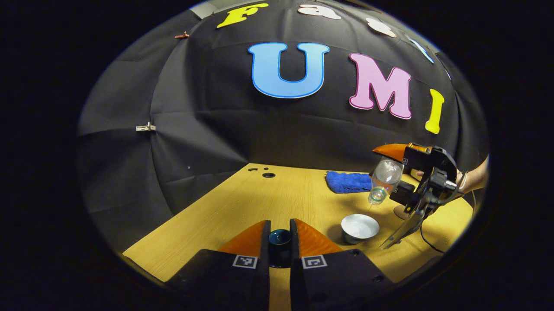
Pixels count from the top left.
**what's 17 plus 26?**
it's 43

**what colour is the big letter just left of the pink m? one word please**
blue

**What's the depth to pixel x=162, y=131 in centimetres? Reply in plain English.**
The distance between the lens and pixel x=162, y=131 is 46 cm.

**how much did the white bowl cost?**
can't tell from a photo

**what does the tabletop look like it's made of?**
light-coloured wood

